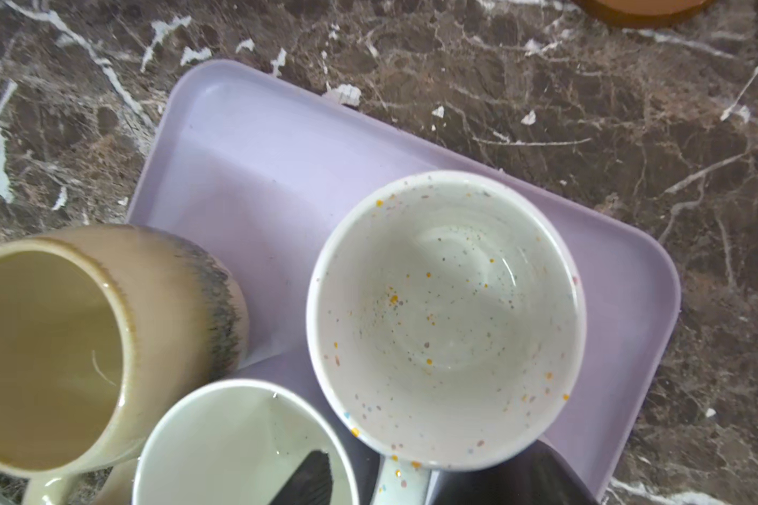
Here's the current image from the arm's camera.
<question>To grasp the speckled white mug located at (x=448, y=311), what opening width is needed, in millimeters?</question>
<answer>Around 87mm</answer>
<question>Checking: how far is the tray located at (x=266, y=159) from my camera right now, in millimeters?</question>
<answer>Around 221mm</answer>
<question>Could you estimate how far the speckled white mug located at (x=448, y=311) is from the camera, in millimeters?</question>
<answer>Around 207mm</answer>
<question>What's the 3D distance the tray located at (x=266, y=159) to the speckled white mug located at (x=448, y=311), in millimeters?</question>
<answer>Around 140mm</answer>
